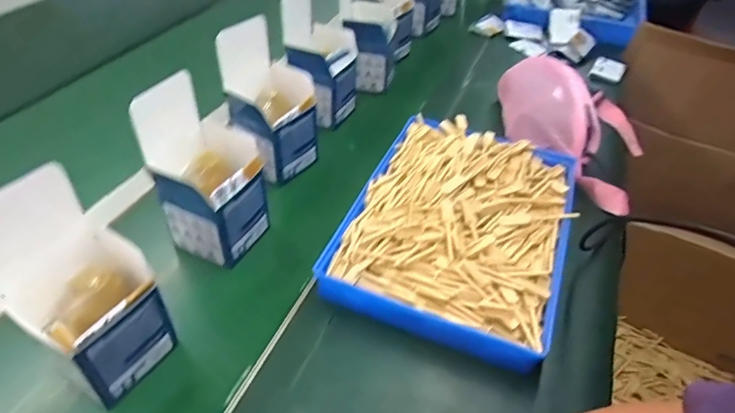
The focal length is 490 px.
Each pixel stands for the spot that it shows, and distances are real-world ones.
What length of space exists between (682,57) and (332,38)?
62.9cm

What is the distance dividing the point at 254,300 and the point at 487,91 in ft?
1.83

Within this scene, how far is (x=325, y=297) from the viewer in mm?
489

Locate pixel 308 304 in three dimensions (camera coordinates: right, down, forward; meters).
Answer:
(-0.058, 0.095, 0.477)

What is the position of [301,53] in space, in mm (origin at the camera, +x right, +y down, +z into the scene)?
(-91, -212, 676)

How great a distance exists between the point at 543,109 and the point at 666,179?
526 millimetres

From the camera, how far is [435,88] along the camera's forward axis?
1.28 metres

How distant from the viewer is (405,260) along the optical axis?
508mm

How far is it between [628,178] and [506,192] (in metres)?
0.68

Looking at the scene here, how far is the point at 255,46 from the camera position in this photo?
0.61 m

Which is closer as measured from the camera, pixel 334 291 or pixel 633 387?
pixel 334 291

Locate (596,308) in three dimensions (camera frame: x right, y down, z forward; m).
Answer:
(0.240, 0.107, 0.511)

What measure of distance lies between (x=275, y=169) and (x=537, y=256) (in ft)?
1.10

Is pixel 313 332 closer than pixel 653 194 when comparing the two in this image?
Yes

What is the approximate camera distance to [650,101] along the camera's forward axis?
954 millimetres

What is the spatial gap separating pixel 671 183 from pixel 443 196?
77.2 cm

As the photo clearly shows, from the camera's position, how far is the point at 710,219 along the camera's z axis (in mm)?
1107

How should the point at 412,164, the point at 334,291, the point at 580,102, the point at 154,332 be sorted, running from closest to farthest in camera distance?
the point at 154,332, the point at 334,291, the point at 412,164, the point at 580,102

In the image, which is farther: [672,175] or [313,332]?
[672,175]

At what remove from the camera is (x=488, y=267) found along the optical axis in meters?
0.50

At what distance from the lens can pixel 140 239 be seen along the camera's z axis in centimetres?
54.6

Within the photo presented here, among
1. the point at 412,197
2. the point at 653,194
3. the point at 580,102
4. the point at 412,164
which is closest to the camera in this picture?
the point at 412,197

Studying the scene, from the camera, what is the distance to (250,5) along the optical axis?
1380mm
